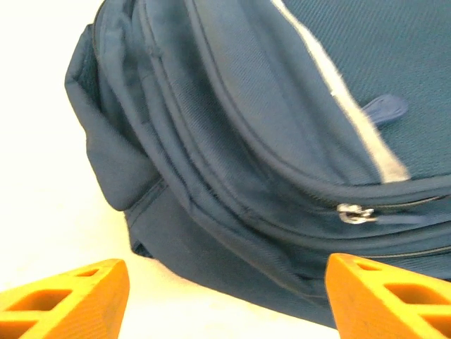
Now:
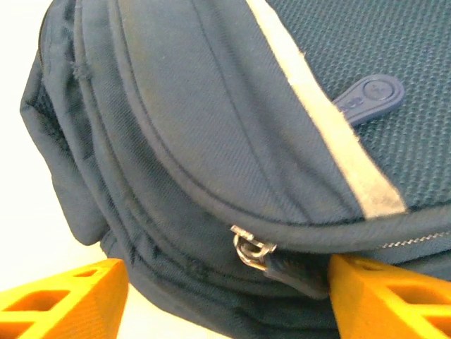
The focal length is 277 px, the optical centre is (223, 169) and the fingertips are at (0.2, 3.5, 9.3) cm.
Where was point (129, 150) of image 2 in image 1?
[194, 118]
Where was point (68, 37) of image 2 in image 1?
[122, 27]
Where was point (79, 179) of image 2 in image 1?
[125, 147]
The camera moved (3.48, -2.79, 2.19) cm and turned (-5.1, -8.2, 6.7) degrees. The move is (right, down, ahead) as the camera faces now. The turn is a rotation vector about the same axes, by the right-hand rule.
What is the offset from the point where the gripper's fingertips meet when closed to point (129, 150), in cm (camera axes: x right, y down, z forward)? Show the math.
In image 1: (194, 118)
Lens distortion: small
Without the rotation = (194, 118) rotated by (5.1, 8.2, -6.7) degrees = (226, 94)
Shift in x = 226 - 129 = 97 px
Pixels from centre = 226 - 223 = 3 px
Depth = (focal length * move right - pixels from centre * move ahead) / shift = (277 * 3.48 - 3 * 2.19) / 97 = (963.96 - 6.57) / 97 = 957.39 / 97 = 9.9 cm
Right of the camera = (x - centre x) * depth / focal length = (129 - 223) * 9.9 / 277 = -3.4 cm
Down from the camera = (y - centre y) * depth / focal length = (150 - 169) * 9.9 / 277 = -0.7 cm
Offset = (right, down, depth) - fingertips = (-3.4, -0.7, 9.9) - (0.2, 3.5, 9.3) = (-3.6, -4.2, 0.6) cm
Between the fingers? no
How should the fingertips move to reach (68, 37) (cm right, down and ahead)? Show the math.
In image 1: (122, 27)
Lens distortion: small
Without the rotation = (122, 27) rotated by (5.1, 8.2, -6.7) degrees = (144, 13)
Shift in x = 144 - 68 = 76 px
Pixels from centre = 144 - 223 = -79 px
Depth = (focal length * move right - pixels from centre * move ahead) / shift = (277 * 3.48 - (-79) * 2.19) / 76 = (963.96 - (-173.01)) / 76 = 1136.97 / 76 = 15.0 cm
Right of the camera = (x - centre x) * depth / focal length = (68 - 223) * 15.0 / 277 = -8.4 cm
Down from the camera = (y - centre y) * depth / focal length = (37 - 169) * 15.0 / 277 = -7.1 cm
Offset = (right, down, depth) - fingertips = (-8.4, -7.1, 15.0) - (0.2, 3.5, 9.3) = (-8.6, -10.6, 5.7) cm
Between the fingers? no
